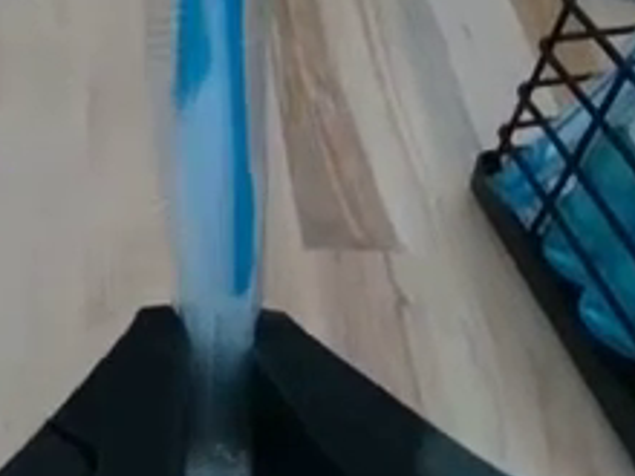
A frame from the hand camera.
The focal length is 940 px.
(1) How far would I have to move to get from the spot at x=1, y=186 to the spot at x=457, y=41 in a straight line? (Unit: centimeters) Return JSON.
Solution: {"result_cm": 24.0}
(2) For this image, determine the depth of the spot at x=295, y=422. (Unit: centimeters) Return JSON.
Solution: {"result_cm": 8.0}
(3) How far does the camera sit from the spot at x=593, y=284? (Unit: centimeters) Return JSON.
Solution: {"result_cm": 37.1}
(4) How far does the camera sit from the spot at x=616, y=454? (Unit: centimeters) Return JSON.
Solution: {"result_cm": 35.2}
